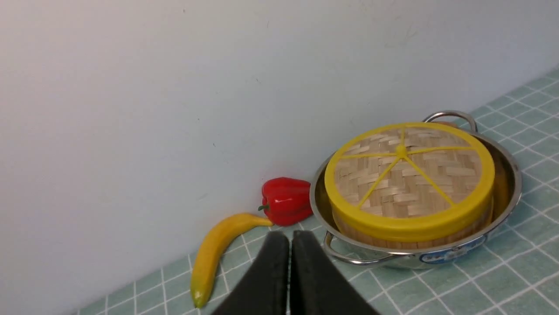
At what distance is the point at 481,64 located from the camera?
0.710 m

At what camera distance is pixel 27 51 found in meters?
0.444

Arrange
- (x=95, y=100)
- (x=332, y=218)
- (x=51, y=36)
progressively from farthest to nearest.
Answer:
(x=332, y=218), (x=95, y=100), (x=51, y=36)

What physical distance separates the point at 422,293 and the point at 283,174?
0.926 ft

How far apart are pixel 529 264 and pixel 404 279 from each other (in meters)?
0.146

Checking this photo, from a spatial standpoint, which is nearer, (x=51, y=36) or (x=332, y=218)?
(x=51, y=36)

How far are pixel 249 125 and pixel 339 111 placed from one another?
0.154 m

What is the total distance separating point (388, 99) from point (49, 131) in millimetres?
508

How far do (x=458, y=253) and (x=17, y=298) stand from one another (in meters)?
0.619

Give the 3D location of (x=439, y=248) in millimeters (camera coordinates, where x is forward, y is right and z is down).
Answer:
(441, 176, 95)

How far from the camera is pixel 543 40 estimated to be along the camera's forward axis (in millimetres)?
736

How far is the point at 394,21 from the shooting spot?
60.3 cm

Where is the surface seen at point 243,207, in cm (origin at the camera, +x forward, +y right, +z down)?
(66.0, -6.5, 7.5)

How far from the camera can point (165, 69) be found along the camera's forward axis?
0.510m

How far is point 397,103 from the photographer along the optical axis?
67.9cm

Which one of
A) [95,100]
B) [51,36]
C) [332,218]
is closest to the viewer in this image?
[51,36]

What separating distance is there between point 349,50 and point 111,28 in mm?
330

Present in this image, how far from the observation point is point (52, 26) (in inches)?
17.40

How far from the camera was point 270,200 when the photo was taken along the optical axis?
613mm

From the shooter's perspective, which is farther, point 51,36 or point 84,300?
point 84,300

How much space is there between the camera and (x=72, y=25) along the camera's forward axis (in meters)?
0.449

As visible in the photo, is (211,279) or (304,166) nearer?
(211,279)

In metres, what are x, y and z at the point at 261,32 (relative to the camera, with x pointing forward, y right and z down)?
(0.533, -0.027, -0.176)
